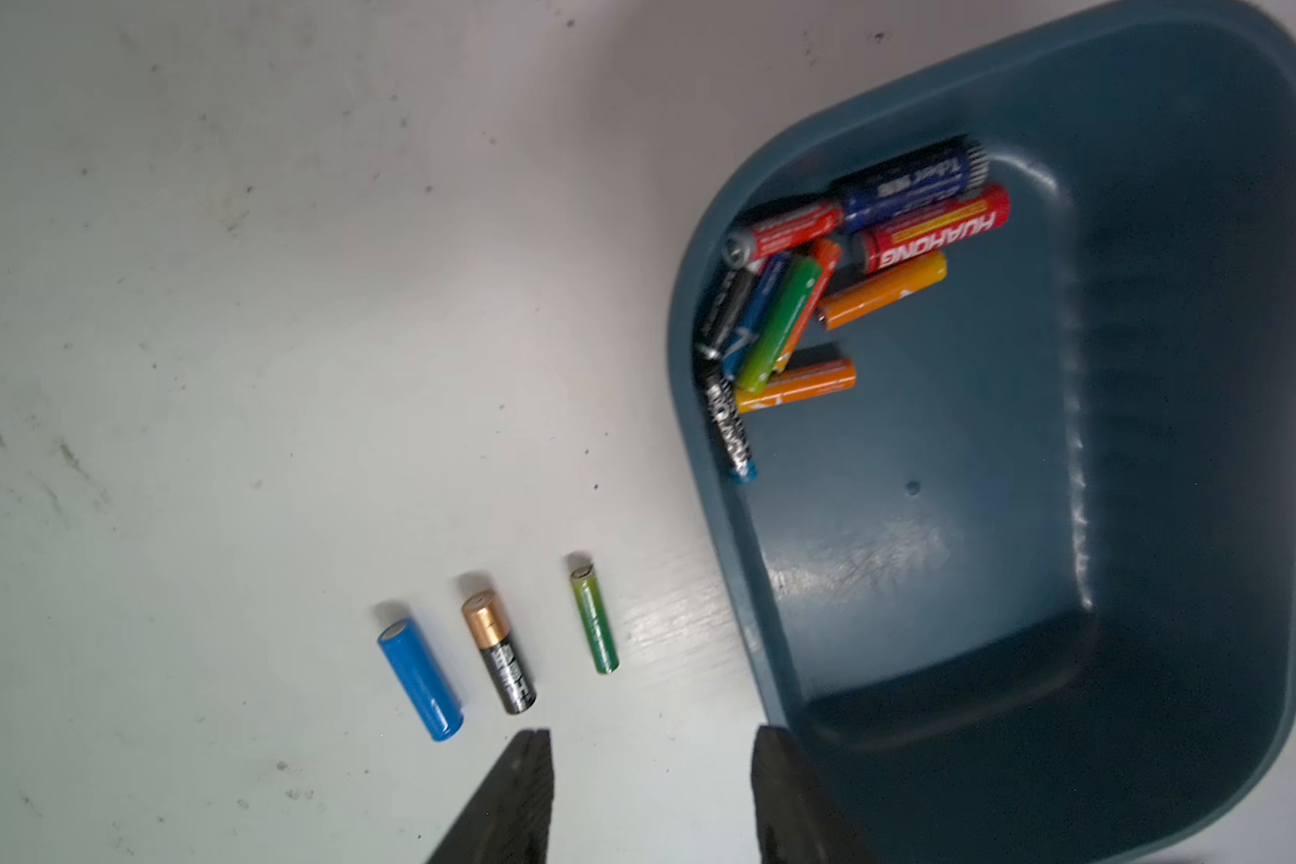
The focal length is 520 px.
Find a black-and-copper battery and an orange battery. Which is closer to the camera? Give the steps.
Black-and-copper battery: pixel (487, 621), depth ≈ 20.0 cm
Orange battery: pixel (916, 275), depth ≈ 17.4 cm
Comparison: 17.4 < 20.0
Closer: orange battery
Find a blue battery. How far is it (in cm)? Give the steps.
Location: (404, 647)
Opposite edges: (391, 624), (452, 734)
Size in the image = √((452 − 391)² + (734 − 624)²) = 126 px
Real size ≈ 5.0 cm
Depth = focal length × real size / size in the image = 520 × 5.0 / 126 = 20.6 cm
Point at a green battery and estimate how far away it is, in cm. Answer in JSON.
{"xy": [802, 278], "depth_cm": 16.5}
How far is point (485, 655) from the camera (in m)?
0.20
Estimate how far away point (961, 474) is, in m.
0.20
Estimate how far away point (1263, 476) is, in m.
0.16
